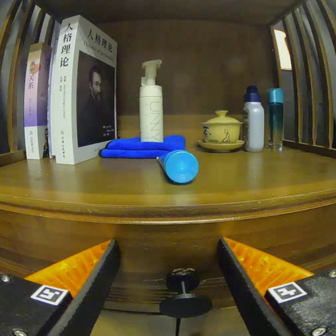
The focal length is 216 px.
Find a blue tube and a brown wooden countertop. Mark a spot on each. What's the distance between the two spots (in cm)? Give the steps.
Blue tube: at (178, 165), depth ≈ 19.7 cm
Brown wooden countertop: at (265, 179), depth ≈ 20.2 cm
Offset across the image ≈ 9.1 cm
Depth offset = 20.2 - 19.7 = 0.5 cm
Total distance = √(offset across the image² + depth offset²) = √(9.1² + 0.5²) = 9.1 cm
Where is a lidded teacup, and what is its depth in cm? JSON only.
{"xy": [222, 131], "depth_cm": 36.3}
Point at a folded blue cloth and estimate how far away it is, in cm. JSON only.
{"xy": [140, 148], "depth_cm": 34.5}
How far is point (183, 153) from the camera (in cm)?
19.7
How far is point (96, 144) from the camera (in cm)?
35.3
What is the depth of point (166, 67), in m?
0.47
